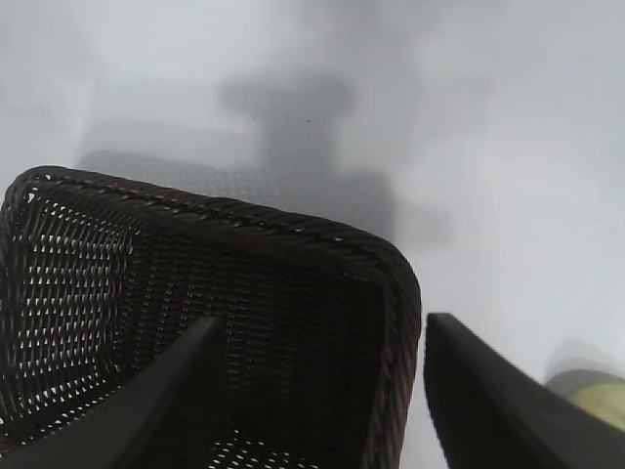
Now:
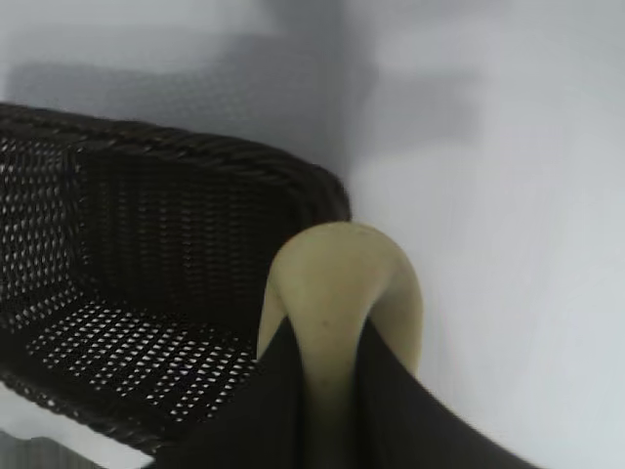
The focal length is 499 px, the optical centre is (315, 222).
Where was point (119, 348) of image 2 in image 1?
hidden
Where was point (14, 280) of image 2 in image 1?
[43, 356]
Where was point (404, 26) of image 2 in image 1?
[465, 154]
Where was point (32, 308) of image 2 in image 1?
[54, 389]
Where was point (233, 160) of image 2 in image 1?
[324, 239]
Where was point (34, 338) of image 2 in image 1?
[51, 420]
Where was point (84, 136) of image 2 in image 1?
[175, 209]
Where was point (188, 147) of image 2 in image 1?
[279, 225]
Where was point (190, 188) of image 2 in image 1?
[243, 279]
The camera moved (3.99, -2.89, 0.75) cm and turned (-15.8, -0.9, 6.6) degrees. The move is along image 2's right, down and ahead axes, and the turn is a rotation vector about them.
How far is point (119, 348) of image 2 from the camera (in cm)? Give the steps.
Same point in image 1: hidden, so can't triangulate
Depth by eye ~ 35.1 cm
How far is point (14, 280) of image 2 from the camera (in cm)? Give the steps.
Same point in image 1: (43, 356)
Lens distortion: small
With the camera's turn undone = (43, 356) rotated by (15.8, 0.9, -6.6) degrees = (73, 243)
Shift in x = 73 - 14 = 59 px
Pixels from centre = 73 - 315 = -242 px
Depth = (focal length * move right - pixels from centre * move ahead) / shift = (499 * 3.99 - (-242) * 0.75) / 59 = (1991.01 - (-181.5)) / 59 = 2172.51 / 59 = 36.8 cm
